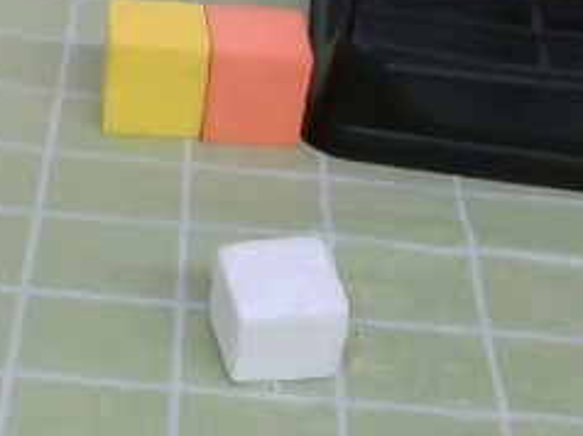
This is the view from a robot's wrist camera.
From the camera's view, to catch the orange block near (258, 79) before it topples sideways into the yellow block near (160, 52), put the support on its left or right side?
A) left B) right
A
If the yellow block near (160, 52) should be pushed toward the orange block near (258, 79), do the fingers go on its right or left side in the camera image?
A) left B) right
A
